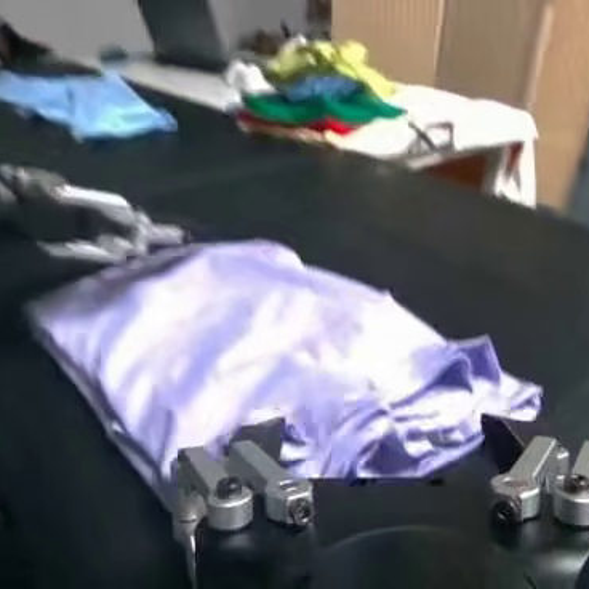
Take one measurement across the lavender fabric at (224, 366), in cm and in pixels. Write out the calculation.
Actual size ≈ 25.1 cm
Endpoints: (73, 378), (492, 346)
Size in pixels = √((492 − 73)² + (378 − 346)²) = 420 px
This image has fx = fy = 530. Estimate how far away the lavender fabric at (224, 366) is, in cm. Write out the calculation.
Depth = focal length × actual size / size in pixels = 530 × 25.1 / 420 = 31.7 cm
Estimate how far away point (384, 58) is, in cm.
236.3
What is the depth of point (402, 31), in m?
2.296
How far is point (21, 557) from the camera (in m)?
0.239
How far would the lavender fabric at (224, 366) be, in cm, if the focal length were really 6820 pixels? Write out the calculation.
Depth = focal length × actual size / size in pixels = 6820 × 25.1 / 420 = 407.6 cm
